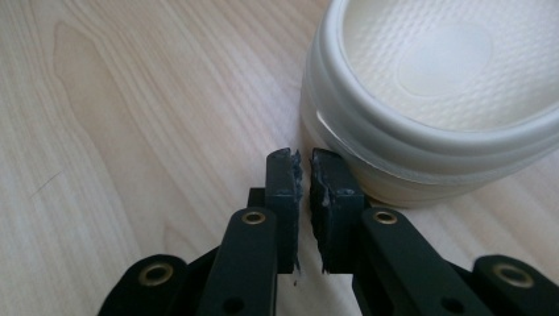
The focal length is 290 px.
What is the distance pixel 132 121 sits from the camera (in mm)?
130

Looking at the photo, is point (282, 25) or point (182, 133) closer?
point (182, 133)

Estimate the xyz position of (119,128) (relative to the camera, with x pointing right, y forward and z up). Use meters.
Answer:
(-0.072, 0.129, 0.013)

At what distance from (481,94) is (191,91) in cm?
11.5

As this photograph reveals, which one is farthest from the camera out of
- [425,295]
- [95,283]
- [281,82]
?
[281,82]

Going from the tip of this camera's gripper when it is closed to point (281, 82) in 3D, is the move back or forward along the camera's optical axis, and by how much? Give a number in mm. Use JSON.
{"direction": "forward", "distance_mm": 24}

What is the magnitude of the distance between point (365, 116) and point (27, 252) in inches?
5.34

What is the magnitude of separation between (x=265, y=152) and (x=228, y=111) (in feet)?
0.087

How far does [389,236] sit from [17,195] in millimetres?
145

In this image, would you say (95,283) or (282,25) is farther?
(282,25)

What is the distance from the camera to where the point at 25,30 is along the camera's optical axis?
150mm

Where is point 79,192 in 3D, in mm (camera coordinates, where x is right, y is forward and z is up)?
(-83, 119, -15)

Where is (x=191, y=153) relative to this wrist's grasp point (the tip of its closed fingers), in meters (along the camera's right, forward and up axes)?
(-0.047, 0.012, 0.008)

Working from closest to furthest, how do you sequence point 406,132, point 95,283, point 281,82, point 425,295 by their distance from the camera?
point 425,295 < point 406,132 < point 95,283 < point 281,82

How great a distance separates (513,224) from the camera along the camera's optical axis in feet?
0.366

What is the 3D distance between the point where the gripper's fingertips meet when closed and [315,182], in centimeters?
2.6

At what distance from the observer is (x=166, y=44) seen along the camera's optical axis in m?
0.145

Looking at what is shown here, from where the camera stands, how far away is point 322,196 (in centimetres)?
8.0

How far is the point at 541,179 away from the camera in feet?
0.386

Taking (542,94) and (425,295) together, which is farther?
(542,94)

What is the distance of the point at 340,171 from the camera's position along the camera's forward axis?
8.3 cm

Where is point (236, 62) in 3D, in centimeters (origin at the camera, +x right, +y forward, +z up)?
(-2.1, 14.1, 4.7)

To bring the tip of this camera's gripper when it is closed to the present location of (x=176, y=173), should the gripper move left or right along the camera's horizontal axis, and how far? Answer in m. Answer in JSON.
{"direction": "left", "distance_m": 0.052}

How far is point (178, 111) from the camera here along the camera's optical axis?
132 millimetres

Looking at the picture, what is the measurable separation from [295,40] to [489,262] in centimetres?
12.4

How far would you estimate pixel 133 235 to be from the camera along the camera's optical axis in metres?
0.113
